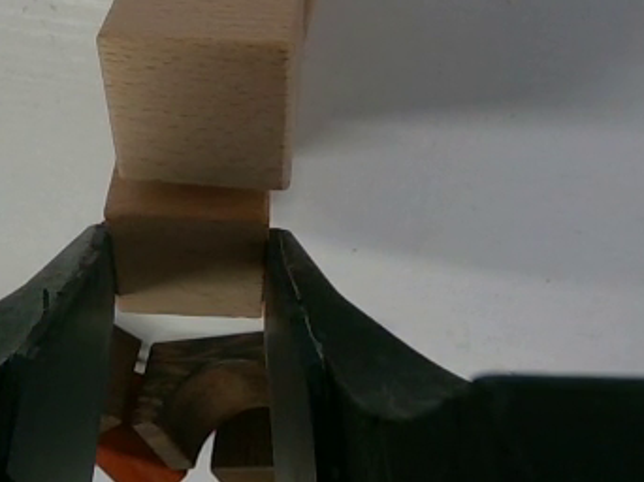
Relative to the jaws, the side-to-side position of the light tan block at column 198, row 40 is 0.3 cm right.
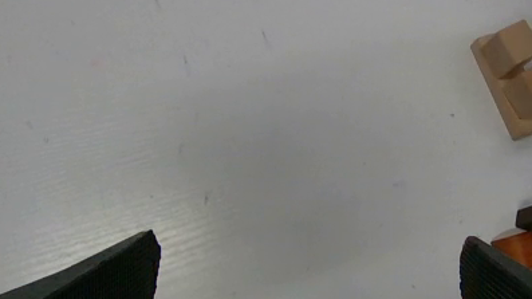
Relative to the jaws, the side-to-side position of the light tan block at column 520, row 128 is 16.0 cm right.
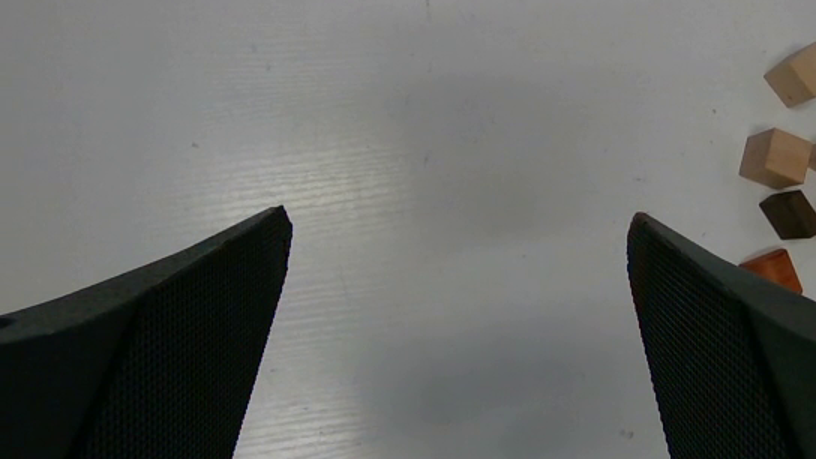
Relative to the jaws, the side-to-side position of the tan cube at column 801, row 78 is 22.3 cm right.
